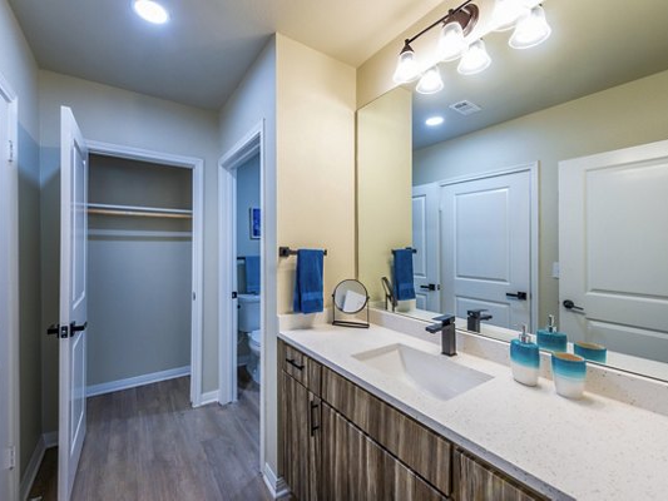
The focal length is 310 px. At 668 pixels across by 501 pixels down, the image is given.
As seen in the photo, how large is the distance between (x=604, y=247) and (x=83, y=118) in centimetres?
293

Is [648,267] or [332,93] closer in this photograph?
[648,267]

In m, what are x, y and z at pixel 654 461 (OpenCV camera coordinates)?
(0.69, 0.46, 0.70)

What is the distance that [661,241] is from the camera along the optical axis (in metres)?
1.00

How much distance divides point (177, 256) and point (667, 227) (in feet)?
10.6

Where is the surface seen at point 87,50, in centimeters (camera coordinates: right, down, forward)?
(-143, -115, 173)

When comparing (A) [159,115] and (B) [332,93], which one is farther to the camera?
(A) [159,115]

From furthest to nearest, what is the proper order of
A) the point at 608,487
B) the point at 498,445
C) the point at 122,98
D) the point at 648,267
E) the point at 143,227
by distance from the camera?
the point at 143,227 → the point at 122,98 → the point at 648,267 → the point at 498,445 → the point at 608,487

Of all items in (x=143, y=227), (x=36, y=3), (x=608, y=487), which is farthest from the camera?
(x=143, y=227)

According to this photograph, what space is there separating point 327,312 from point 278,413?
590 mm

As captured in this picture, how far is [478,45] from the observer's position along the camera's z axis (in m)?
1.37

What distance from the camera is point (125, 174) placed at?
109 inches

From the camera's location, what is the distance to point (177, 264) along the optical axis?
2.98 metres

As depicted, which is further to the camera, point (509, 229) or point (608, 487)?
point (509, 229)

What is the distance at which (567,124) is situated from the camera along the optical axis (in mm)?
1203

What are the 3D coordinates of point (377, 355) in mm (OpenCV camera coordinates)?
(195, 474, 1416)

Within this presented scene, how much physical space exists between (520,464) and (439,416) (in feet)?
0.68

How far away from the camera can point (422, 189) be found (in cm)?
175

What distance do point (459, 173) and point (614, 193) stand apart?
0.64 m

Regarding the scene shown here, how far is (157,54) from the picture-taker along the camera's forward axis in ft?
5.84

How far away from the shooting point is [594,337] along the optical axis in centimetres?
112

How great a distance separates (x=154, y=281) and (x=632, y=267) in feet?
10.7

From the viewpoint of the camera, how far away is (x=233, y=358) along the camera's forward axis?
252 centimetres
